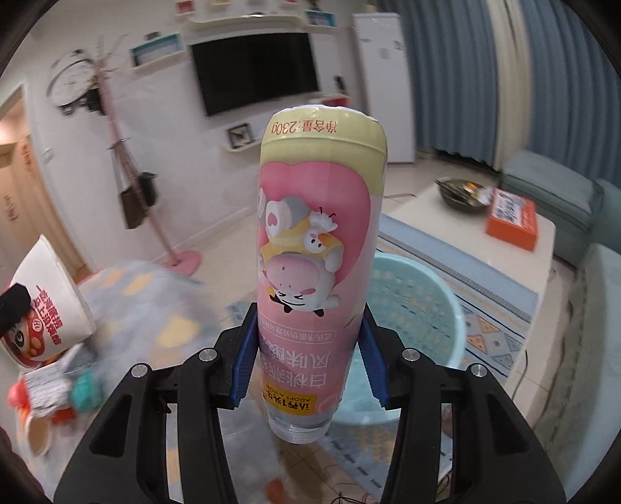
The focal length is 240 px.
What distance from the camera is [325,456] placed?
0.329 metres

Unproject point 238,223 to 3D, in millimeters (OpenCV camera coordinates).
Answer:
(-597, -230, 1893)

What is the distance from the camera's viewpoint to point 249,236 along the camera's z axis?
171.2 cm

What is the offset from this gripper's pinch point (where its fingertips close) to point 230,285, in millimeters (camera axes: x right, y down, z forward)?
(-472, 163, 1212)

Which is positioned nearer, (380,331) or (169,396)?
(169,396)

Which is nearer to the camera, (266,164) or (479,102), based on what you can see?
(266,164)

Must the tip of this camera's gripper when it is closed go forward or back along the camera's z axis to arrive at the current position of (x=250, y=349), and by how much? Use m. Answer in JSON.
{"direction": "back", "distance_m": 0.041}

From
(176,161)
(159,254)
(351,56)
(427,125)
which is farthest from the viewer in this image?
(427,125)

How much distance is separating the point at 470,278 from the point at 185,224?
1.835 meters

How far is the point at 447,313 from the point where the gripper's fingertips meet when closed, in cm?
24.3

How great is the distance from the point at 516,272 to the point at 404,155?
2.033 metres

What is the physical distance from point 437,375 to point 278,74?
6.836ft

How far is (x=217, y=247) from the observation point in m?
1.680

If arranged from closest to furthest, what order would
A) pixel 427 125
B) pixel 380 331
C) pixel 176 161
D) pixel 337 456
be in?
pixel 380 331, pixel 337 456, pixel 176 161, pixel 427 125

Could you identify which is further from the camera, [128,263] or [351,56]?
[351,56]

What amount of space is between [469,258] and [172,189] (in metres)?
1.806

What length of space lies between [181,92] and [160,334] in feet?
5.704

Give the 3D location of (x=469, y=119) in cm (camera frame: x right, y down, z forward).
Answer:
(155.0, -129.5, 169.4)

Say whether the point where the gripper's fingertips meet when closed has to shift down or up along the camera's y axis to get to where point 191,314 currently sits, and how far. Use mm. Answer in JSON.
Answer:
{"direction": "down", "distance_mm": 34}

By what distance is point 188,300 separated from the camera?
0.843 ft

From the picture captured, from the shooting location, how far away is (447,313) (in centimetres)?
27.9

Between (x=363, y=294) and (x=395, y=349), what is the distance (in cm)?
2.5

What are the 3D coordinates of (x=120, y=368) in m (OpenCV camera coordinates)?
(-0.216, 0.133, 0.181)

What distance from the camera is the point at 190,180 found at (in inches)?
61.44

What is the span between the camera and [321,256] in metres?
0.075

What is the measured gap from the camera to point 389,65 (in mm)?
1652

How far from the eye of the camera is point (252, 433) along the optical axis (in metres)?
0.163
